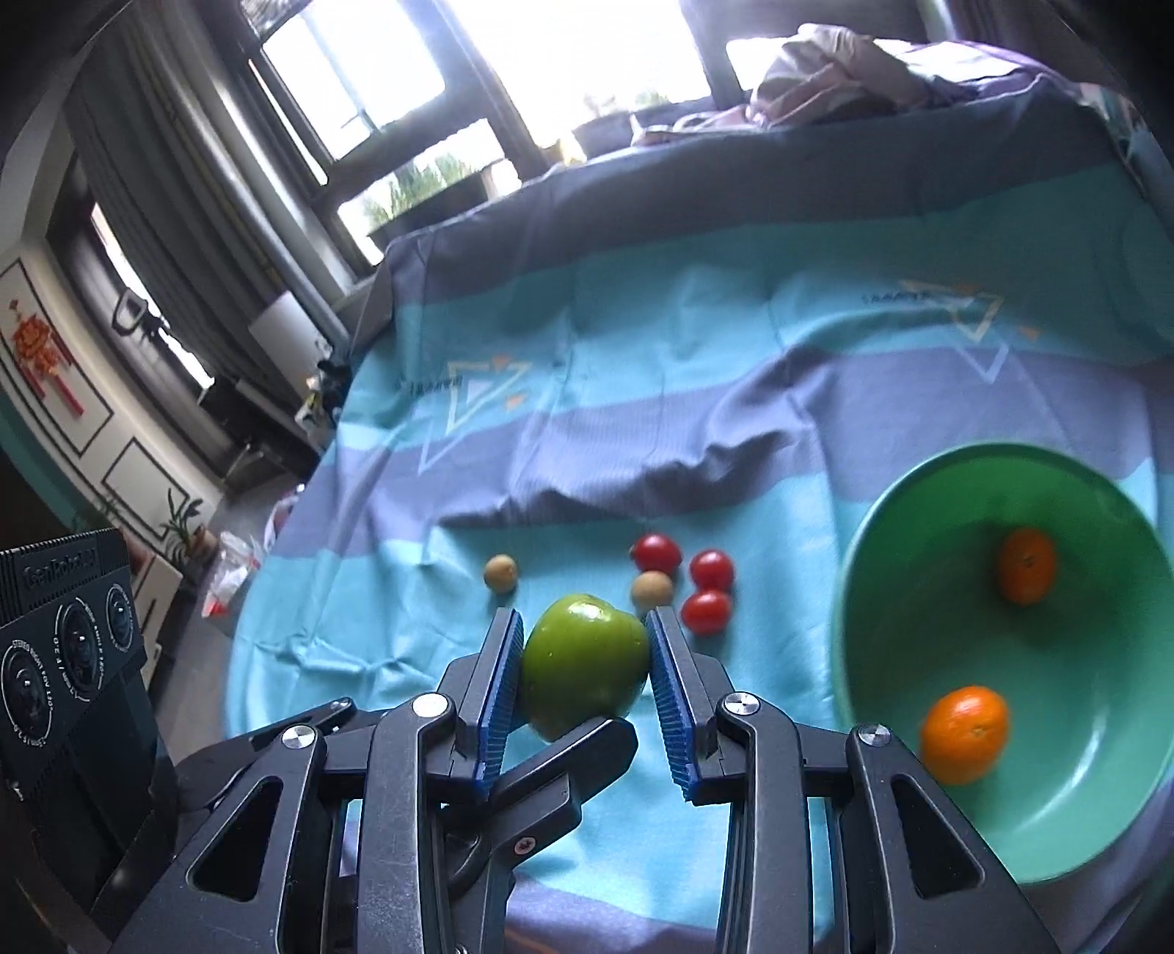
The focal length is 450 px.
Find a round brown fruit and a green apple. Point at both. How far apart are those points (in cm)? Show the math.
Round brown fruit: pixel (651, 588), depth: about 26.8 cm
Green apple: pixel (582, 664), depth: about 10.2 cm
Gap across the image: about 4.2 cm
Depth gap = 26.8 - 10.2 = 16.6 cm
Total distance = sqrt(gap across the image^2 + depth gap^2) = sqrt(4.2^2 + 16.6^2) = 17.1 cm
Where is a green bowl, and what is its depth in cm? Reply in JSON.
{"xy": [851, 586], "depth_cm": 15.8}
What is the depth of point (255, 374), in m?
1.114
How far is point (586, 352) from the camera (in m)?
0.511
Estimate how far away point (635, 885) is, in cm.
15.7
